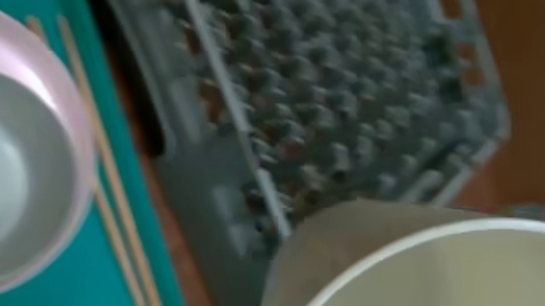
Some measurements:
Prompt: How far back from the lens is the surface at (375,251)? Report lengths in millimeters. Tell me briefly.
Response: Roughly 76 mm.

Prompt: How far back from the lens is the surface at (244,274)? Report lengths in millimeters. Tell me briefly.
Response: Roughly 416 mm.

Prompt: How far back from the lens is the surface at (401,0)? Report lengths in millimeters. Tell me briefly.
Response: Roughly 698 mm.

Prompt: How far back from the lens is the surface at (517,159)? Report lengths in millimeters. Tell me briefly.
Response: Roughly 875 mm.

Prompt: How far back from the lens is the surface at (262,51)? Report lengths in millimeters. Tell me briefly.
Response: Roughly 514 mm.

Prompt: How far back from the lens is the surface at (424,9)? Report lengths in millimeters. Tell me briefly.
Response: Roughly 729 mm.

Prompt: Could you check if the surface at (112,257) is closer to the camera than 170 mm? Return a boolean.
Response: False

